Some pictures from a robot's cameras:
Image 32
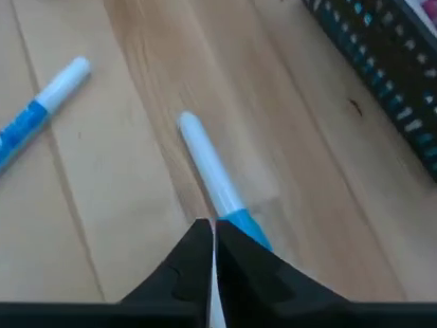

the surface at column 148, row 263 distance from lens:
14.3 cm.
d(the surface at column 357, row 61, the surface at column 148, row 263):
13.7 cm.
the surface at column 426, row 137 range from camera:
16.1 cm.
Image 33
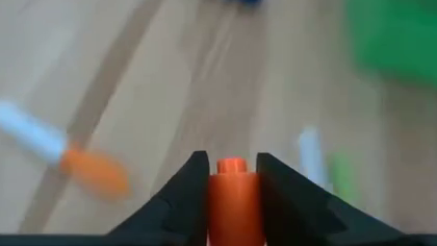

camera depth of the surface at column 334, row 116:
23.8 cm.
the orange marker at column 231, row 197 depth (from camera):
9.2 cm.
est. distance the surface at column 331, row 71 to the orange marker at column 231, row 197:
19.6 cm.
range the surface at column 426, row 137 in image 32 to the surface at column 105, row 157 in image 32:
14.3 cm.
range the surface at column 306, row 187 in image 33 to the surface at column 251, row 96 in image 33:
15.2 cm.
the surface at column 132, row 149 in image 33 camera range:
19.2 cm.
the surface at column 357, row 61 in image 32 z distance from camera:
17.5 cm.
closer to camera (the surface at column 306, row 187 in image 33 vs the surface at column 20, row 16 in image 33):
The surface at column 306, row 187 in image 33.
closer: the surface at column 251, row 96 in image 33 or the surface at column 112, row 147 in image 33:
The surface at column 112, row 147 in image 33.
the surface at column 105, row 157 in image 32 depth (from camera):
15.3 cm.
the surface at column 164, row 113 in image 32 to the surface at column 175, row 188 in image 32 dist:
3.7 cm.
